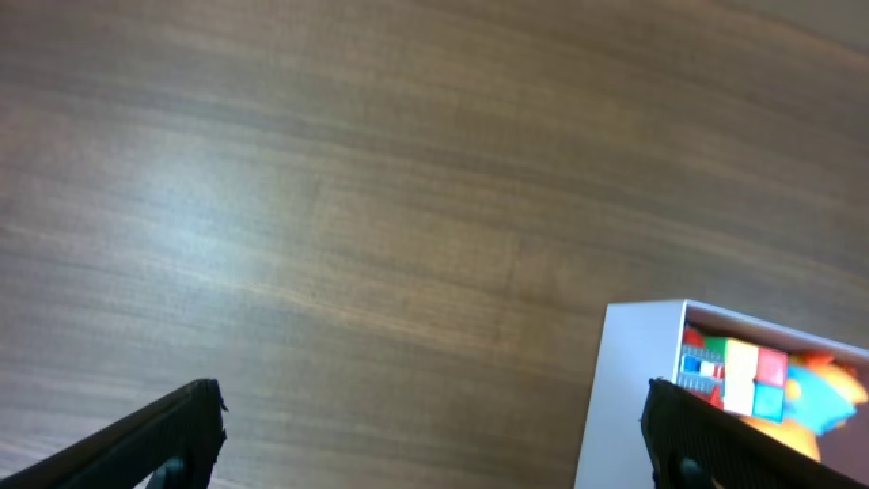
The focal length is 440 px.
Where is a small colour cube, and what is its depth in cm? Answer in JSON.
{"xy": [767, 409], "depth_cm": 30.8}
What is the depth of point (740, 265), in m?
0.38
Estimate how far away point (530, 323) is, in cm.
34.6
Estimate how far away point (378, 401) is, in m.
0.32
